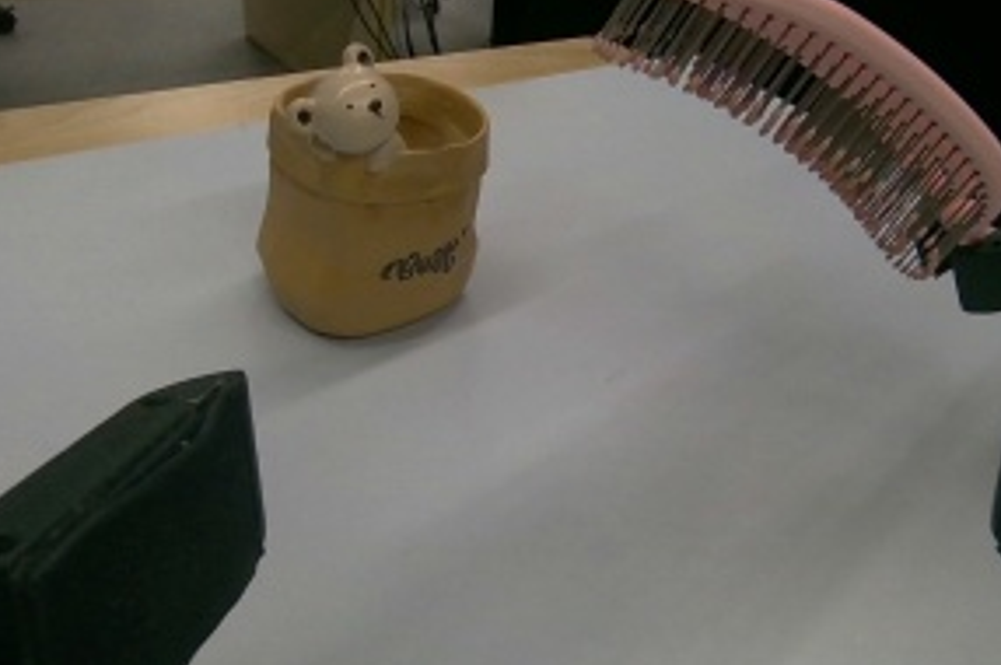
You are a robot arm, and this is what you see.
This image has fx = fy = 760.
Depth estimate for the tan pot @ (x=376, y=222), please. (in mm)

Roughly 260 mm.

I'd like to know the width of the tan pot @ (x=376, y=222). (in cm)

Roughly 7.3 cm.

